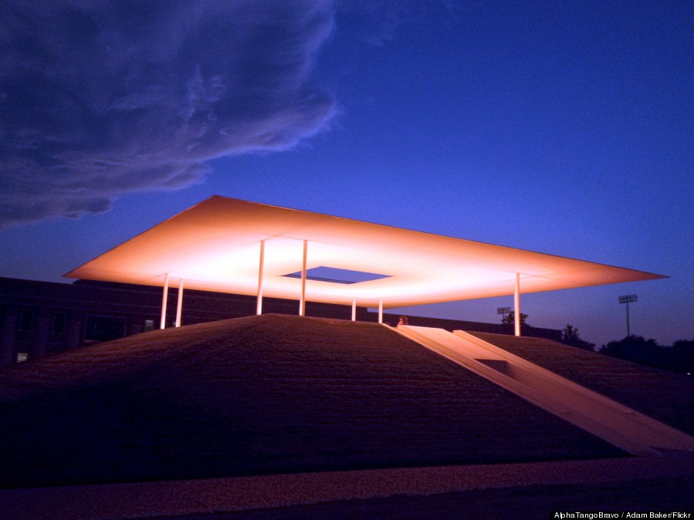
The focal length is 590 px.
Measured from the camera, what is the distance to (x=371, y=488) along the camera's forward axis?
6527 mm

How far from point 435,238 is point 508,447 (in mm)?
6177

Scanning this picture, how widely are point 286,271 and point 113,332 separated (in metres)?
14.4

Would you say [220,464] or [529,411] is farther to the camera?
[529,411]

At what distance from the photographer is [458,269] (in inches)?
749

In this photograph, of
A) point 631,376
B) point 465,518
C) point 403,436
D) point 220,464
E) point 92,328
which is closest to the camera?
point 465,518

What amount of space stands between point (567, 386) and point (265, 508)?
35.7ft

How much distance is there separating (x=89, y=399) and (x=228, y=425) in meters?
2.26

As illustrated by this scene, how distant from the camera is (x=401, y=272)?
66.0 ft

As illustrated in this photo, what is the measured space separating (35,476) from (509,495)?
522 centimetres

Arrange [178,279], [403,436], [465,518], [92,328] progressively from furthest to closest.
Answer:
1. [92,328]
2. [178,279]
3. [403,436]
4. [465,518]

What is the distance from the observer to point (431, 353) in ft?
45.6

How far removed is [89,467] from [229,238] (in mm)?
8661

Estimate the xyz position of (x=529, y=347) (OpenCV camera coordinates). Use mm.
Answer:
(5494, 2632, 17628)

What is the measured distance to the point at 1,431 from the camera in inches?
318

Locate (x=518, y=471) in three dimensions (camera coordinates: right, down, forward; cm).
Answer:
(236, 291, 808)

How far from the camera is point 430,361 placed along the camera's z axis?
43.6ft

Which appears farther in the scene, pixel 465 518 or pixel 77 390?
pixel 77 390

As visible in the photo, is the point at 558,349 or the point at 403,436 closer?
the point at 403,436

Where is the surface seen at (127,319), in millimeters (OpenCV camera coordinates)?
(-11457, 3129, 30664)

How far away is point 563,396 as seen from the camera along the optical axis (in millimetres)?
14152

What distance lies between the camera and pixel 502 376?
44.2 feet

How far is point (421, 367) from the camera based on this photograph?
501 inches
